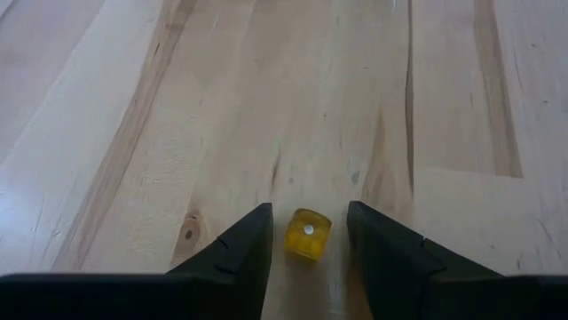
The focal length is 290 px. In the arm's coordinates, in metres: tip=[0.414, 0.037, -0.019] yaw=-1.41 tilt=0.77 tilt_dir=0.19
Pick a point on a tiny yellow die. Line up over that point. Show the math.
Tiny yellow die: pixel (308, 235)
Going straight down, the gripper lands at: (312, 212)
Gap right in the picture ~ -0.003 m
Gap up in the picture ~ -0.011 m
Picture right, in the arm's axes = (cos(yaw), sin(yaw)) = (cos(-1.41), sin(-1.41)) = (0.160, -0.987)
Picture up, in the arm's axes = (-sin(yaw), cos(yaw)) = (0.987, 0.160)
Move = gap right * picture right + gap up * picture up = -0.003 * (0.160, -0.987) + (-0.011) * (0.987, 0.160) = (-0.011, 0.001) m
Target = tip + move = (0.414, 0.037) + (-0.011, 0.001) = (0.403, 0.038) m
Length of the move = sqrt((-0.011)**2 + 0.001**2) = 0.011 m
Lined up already (within 0.02 m)? 0.011 < 0.02, so yes
